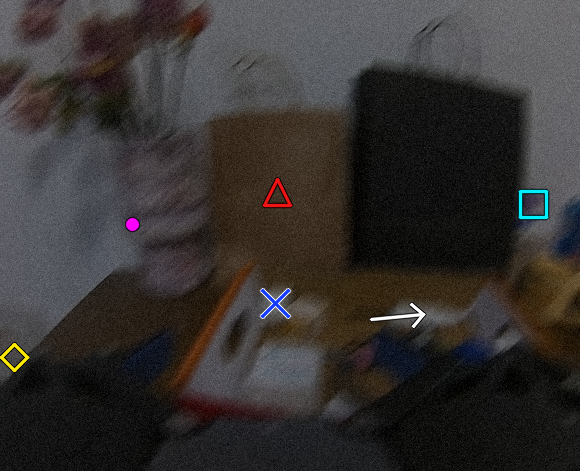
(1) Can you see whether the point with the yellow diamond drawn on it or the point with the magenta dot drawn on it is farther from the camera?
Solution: Of the point with the yellow diamond drawn on it and the point with the magenta dot drawn on it, the more remote from the camera is the point with the yellow diamond drawn on it.
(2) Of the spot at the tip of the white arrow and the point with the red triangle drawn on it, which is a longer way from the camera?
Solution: Checking the spot at the tip of the white arrow against the point with the red triangle drawn on it, the farther from the camera turns out to be the point with the red triangle drawn on it.
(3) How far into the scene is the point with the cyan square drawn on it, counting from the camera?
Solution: The distance from the camera to the point with the cyan square drawn on it is 39.1 centimetres.
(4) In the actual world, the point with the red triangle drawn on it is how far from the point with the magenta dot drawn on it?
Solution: The distance of the point with the red triangle drawn on it from the point with the magenta dot drawn on it is about 21.1 centimetres.
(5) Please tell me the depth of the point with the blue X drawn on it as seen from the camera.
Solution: The point with the blue X drawn on it lies at roughly 36.8 centimetres from the camera.
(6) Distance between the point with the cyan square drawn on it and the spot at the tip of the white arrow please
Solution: In the real scene, the point with the cyan square drawn on it and the spot at the tip of the white arrow are separated by 27.3 centimetres, point to point.
